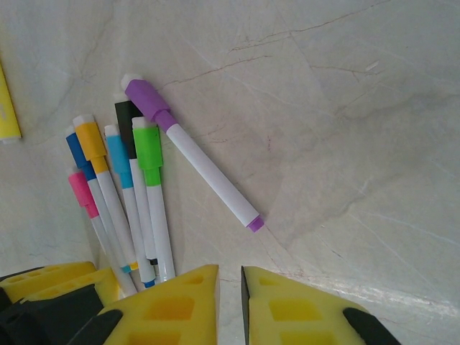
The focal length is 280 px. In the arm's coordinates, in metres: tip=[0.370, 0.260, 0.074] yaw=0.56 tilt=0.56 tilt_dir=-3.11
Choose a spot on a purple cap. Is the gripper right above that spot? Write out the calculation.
Purple cap: pixel (139, 90)
Where the gripper would land: (285, 223)
Error right in the image ≈ -0.080 m
Error up in the image ≈ 0.069 m
Image right, in the arm's axes = (cos(yaw), sin(yaw)) = (cos(0.56), sin(0.56)) = (0.847, 0.531)
Image up, in the arm's axes = (-sin(yaw), cos(yaw)) = (-0.531, 0.847)
Move = error right · image right + error up · image up = -0.080 · (0.847, 0.531) + 0.069 · (-0.531, 0.847) = (-0.104, 0.016) m
New position = tip + move = (0.370, 0.260) + (-0.104, 0.016) = (0.266, 0.276) m
Length of the move = √((-0.104)² + 0.016²) = 0.105 m
Lined up (within 0.02 m)? 0.105 ≥ 0.02, so no
